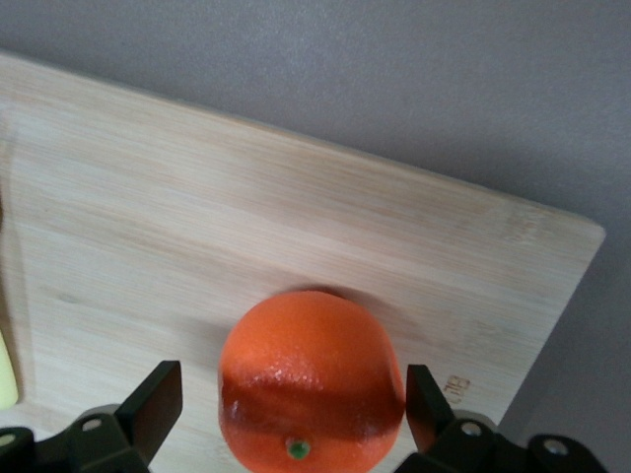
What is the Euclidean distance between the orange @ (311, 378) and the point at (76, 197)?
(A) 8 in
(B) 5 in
B
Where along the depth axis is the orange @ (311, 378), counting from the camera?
5 in
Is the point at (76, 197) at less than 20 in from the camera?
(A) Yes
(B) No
A
